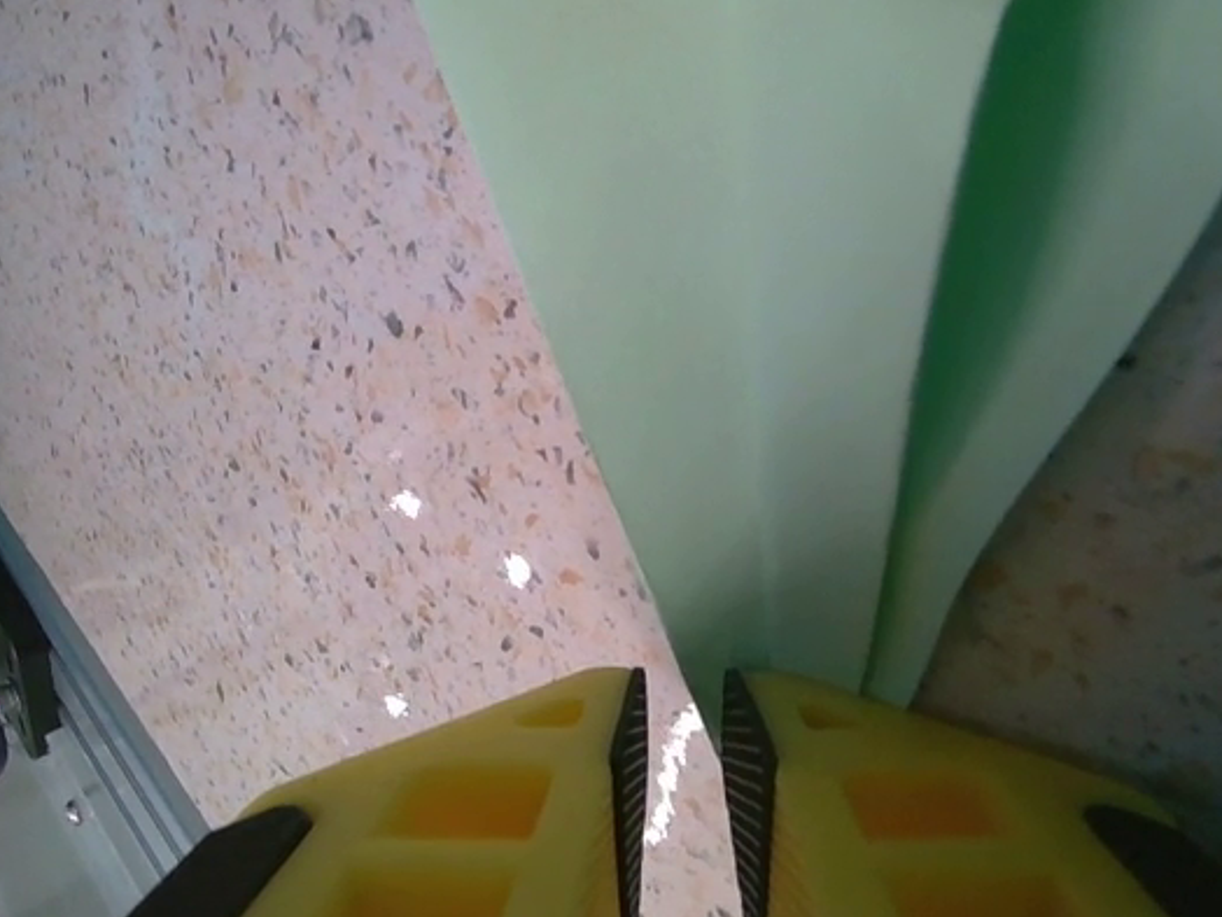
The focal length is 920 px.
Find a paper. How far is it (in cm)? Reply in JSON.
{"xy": [1146, 50], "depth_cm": 5.3}
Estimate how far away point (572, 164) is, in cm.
8.7
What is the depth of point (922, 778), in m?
0.069
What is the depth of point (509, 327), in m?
0.105
